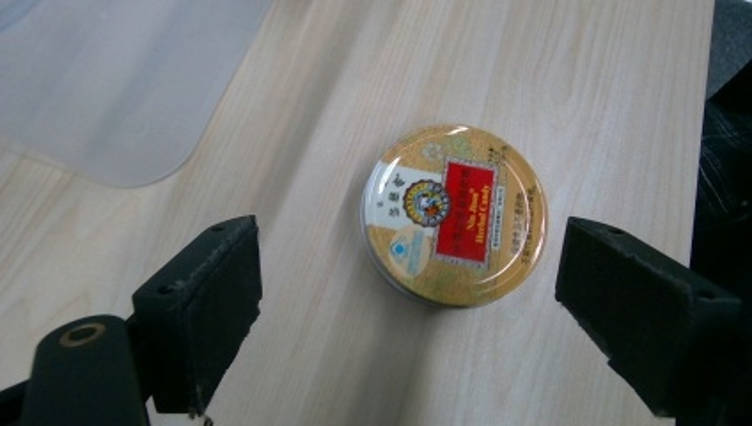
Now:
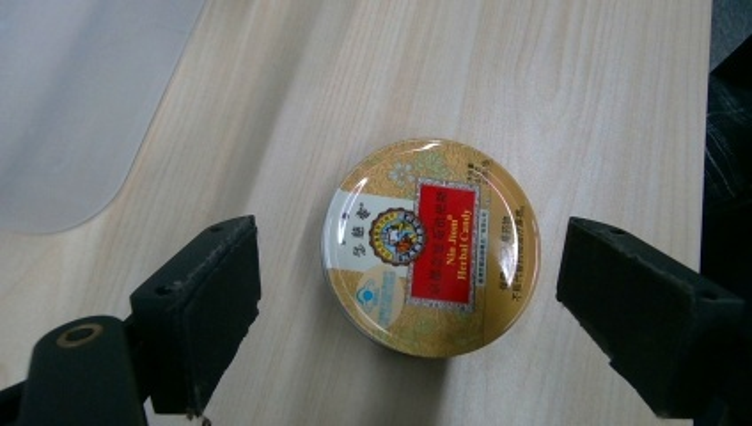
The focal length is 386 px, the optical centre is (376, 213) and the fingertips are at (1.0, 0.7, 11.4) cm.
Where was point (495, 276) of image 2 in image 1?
[508, 241]
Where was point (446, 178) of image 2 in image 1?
[470, 158]
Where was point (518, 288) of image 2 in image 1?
[527, 253]
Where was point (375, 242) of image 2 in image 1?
[407, 206]
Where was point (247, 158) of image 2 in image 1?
[298, 136]
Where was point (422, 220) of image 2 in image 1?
[448, 191]
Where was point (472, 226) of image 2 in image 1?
[490, 199]
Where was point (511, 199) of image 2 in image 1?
[525, 180]
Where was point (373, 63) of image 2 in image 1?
[409, 63]
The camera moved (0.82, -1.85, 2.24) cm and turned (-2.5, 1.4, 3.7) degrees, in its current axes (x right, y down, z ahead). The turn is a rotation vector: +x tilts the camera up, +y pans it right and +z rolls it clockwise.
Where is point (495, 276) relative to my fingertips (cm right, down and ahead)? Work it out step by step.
In image 1: (508, 241)
Lens distortion: small
Corrected for the turn = (508, 241) rotated by (2.5, -1.4, -3.7) degrees = (498, 216)
Shift in y = 216 - 276 = -60 px
Pixels from centre = 216 - 213 = 3 px
Depth = (focal length × move down - pixels from centre × move ahead) / shift = (386 × (-1.85) - 3 × 2.24) / (-60) = (-714.1 - 6.72) / (-60) = -720.82 / (-60) = 12.0 cm
Right of the camera = (x - centre x) × depth / focal length = (495 - 376) × 12.0 / 386 = 3.7 cm
Down from the camera = (y - centre y) × depth / focal length = (276 - 213) × 12.0 / 386 = 2.0 cm
From the fingertips = (right, down, depth) - fingertips = (3.7, 2.0, 12.0) - (1.0, 0.7, 11.4) = (2.7, 1.3, 0.6) cm
Between the fingers? maybe
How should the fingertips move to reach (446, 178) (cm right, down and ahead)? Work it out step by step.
In image 1: (470, 158)
Lens distortion: small
Corrected for the turn = (470, 158) rotated by (2.5, -1.4, -3.7) degrees = (456, 135)
Shift in y = 135 - 178 = -43 px
Pixels from centre = 135 - 213 = -78 px
Depth = (focal length × move down - pixels from centre × move ahead) / shift = (386 × (-1.85) - (-78) × 2.24) / (-43) = (-714.1 - (-174.72)) / (-43) = -539.38 / (-43) = 12.5 cm
Right of the camera = (x - centre x) × depth / focal length = (446 - 376) × 12.5 / 386 = 2.3 cm
Down from the camera = (y - centre y) × depth / focal length = (178 - 213) × 12.5 / 386 = -1.1 cm
From the fingertips = (right, down, depth) - fingertips = (2.3, -1.1, 12.5) - (1.0, 0.7, 11.4) = (1.3, -1.8, 1.1) cm
Between the fingers? no
